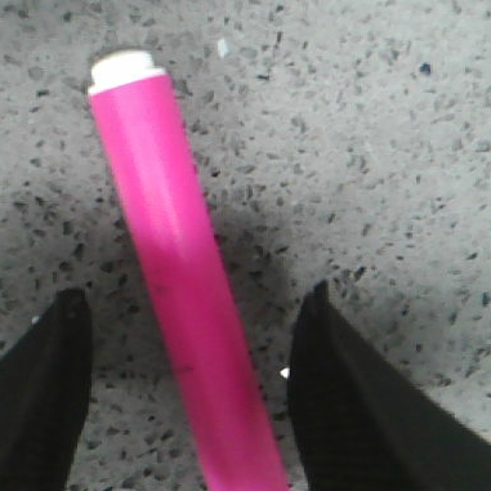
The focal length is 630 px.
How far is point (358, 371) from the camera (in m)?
0.087
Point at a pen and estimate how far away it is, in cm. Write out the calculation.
Pixel: (174, 289)
Edge pixels: (148, 289), (223, 266)
Apparent size = √((223 - 148)² + (289 - 266)²) = 78 px
True size ≈ 1.5 cm
Distance from the camera = focal length · true size / apparent size = 630 · 1.5 / 78 = 12.1 cm
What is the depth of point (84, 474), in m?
0.128
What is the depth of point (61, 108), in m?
0.126
